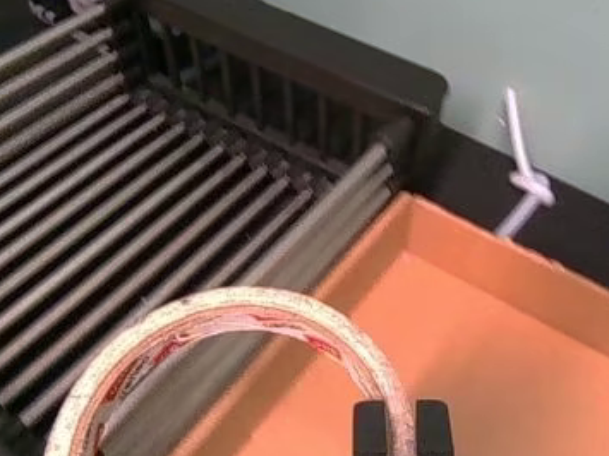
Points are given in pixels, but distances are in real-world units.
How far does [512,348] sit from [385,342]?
2.41 inches

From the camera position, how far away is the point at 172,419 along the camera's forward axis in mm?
243

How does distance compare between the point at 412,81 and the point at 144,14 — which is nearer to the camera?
the point at 412,81

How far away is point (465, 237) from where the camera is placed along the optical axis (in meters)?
0.327

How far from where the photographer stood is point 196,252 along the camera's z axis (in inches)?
14.22

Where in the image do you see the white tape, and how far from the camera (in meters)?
(235, 304), 0.195 meters

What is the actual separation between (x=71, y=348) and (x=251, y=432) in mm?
92

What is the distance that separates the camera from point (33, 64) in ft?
1.241

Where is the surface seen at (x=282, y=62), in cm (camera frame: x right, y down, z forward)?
(-1.1, -8.5, 34.8)

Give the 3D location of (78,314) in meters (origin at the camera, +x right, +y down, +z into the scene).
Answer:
(-0.108, 0.042, 0.339)

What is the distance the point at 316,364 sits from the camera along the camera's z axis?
0.315 m

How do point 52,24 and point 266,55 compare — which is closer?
point 266,55

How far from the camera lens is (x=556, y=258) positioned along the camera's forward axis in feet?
1.165

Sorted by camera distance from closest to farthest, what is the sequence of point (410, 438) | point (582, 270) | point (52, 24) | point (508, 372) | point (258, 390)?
point (410, 438)
point (258, 390)
point (508, 372)
point (582, 270)
point (52, 24)

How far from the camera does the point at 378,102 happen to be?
320mm

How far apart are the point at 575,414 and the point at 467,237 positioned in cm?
9.5

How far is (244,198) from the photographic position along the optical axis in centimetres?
38.0

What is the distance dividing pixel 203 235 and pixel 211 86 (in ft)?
0.364
